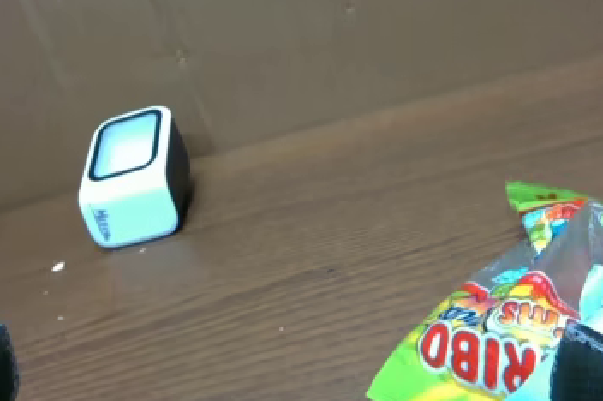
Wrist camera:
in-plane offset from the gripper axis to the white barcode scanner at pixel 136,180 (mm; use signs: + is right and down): [-135, 165]
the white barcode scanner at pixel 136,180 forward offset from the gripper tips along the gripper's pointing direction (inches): 14.8
